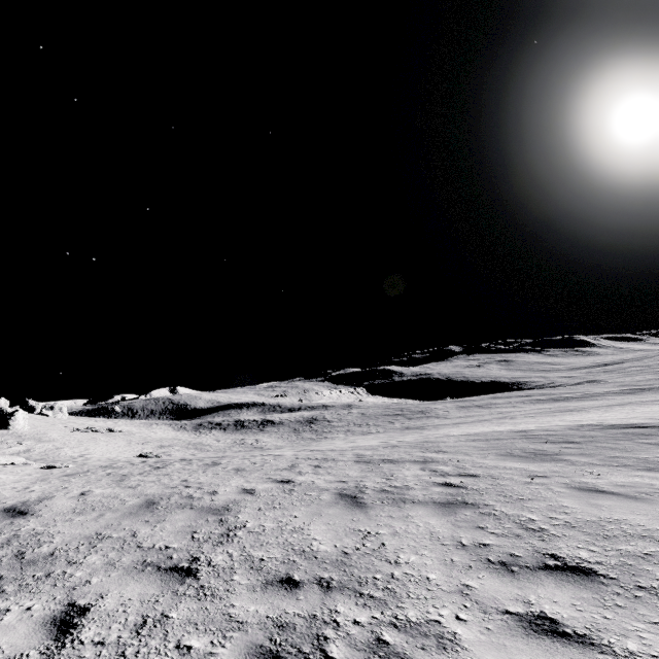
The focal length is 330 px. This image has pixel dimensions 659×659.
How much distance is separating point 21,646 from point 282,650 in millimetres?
2192

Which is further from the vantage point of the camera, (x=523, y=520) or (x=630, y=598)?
(x=523, y=520)

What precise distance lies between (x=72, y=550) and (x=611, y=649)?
6126 mm

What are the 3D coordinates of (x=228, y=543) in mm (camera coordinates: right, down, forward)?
(-1390, 2928, 4516)

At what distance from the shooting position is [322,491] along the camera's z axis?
665cm

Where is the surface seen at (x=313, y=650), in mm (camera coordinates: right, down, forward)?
(-117, 2350, 2414)

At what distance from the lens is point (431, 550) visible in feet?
12.7

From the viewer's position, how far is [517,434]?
1430 cm

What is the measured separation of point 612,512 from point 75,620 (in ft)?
20.7

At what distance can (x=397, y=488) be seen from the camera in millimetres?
6480

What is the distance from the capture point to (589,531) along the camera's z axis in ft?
13.0

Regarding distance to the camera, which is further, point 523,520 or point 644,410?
point 644,410

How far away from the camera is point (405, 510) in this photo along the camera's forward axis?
17.3 feet

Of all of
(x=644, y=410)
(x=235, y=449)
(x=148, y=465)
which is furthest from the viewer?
(x=235, y=449)

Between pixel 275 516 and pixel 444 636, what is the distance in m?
3.52

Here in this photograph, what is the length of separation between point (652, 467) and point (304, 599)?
794 cm

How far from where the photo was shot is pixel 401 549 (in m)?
3.96

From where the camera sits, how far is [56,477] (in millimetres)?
11125

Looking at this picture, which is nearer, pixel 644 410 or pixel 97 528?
pixel 97 528

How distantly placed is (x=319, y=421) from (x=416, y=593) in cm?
5681

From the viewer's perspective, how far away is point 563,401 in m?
50.5

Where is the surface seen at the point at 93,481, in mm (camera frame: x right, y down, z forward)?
(-7127, 4581, 9938)

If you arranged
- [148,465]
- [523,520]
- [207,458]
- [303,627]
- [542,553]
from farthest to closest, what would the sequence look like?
1. [207,458]
2. [148,465]
3. [523,520]
4. [542,553]
5. [303,627]
